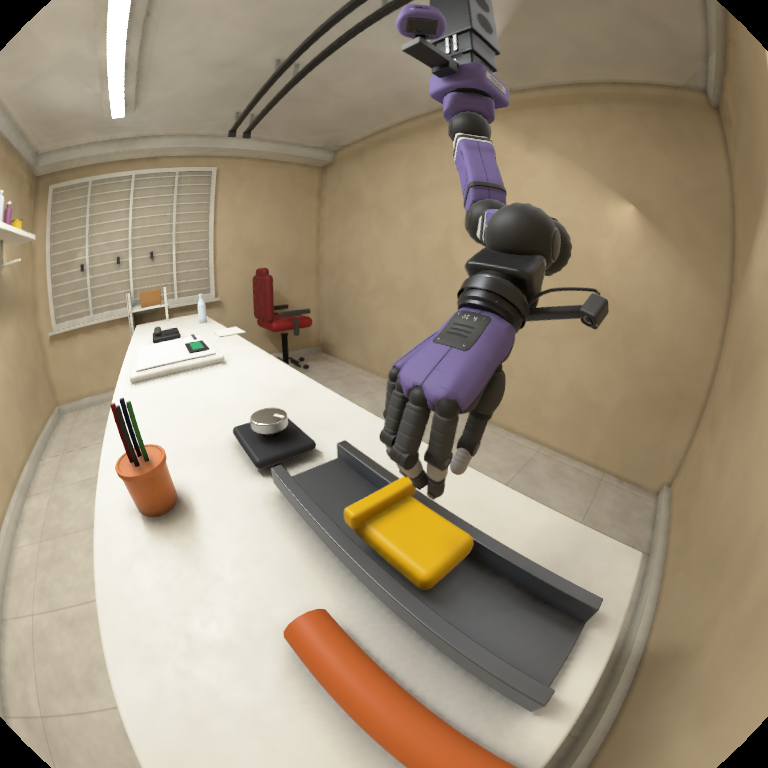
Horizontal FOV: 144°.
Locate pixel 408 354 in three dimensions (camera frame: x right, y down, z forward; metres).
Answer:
(0.020, -0.024, 0.245)

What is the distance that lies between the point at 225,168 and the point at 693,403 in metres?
4.425

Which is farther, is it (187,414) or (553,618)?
(187,414)

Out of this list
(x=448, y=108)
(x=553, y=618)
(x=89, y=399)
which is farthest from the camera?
(x=89, y=399)

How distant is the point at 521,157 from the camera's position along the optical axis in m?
1.530

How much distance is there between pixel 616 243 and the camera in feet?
4.221

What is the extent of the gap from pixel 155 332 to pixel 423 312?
204.0 cm

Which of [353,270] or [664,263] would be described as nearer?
[664,263]

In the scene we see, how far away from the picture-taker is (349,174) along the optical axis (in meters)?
2.809

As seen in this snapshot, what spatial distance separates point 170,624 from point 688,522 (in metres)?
1.699

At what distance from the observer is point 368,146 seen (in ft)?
8.196

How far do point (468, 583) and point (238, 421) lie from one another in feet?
2.011

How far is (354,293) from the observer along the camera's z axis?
10.503ft

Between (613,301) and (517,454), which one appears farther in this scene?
(517,454)

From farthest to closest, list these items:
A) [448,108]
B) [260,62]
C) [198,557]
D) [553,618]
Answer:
[260,62] > [448,108] > [198,557] > [553,618]

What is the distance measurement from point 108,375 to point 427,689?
3556 mm

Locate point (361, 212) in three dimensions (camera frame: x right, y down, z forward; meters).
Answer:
(-0.233, -1.773, 2.822)

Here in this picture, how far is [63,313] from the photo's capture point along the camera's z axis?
1704mm

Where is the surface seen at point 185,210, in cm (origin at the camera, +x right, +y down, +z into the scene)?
(-199.4, -174.3, 227.6)

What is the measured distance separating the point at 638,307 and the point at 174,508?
2.117 m

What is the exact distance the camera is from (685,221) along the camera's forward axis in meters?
0.910

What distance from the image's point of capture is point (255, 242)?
116.80 inches

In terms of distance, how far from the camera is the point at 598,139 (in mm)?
1104
